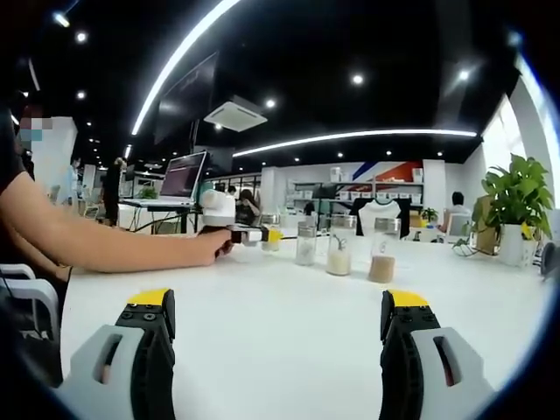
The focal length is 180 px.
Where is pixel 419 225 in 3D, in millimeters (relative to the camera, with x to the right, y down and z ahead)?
(2088, 227, 2142)

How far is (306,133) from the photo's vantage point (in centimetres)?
430.5

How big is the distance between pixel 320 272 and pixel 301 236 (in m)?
0.094

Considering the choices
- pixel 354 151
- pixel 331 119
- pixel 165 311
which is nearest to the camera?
pixel 165 311

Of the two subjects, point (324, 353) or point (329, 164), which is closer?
point (324, 353)

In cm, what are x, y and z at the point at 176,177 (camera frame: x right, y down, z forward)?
(-52.3, -16.9, 83.7)

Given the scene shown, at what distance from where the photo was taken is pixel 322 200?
404.8 cm

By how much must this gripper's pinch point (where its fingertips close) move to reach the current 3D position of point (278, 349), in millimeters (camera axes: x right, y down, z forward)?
(-11, 70, 3)

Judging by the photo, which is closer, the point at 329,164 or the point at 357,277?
the point at 357,277

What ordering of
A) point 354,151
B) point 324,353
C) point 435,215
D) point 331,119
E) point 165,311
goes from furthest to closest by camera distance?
point 354,151 > point 331,119 > point 435,215 > point 324,353 > point 165,311

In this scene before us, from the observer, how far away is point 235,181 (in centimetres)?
594.8

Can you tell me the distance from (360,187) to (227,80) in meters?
4.355

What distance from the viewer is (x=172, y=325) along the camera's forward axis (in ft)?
0.258

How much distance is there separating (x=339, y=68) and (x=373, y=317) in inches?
115.26

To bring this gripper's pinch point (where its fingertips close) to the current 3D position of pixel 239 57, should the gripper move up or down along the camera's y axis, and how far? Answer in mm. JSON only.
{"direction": "up", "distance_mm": 2181}

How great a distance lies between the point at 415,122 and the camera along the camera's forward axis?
2846 millimetres

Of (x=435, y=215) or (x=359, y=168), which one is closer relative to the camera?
(x=435, y=215)

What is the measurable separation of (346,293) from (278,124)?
424.0cm

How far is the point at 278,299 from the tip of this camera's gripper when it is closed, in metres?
0.129

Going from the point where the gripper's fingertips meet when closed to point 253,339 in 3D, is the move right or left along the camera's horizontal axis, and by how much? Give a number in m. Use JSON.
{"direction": "left", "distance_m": 0.035}

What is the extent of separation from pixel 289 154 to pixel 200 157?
511.8cm

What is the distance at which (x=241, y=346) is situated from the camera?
0.432 feet

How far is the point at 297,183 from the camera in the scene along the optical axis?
569.4 centimetres

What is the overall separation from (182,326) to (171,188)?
2.826 ft

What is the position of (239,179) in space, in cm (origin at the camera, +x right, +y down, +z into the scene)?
(-127.8, -99.1, 592.7)

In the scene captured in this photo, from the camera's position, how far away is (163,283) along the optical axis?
229 mm

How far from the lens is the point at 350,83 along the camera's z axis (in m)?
2.271
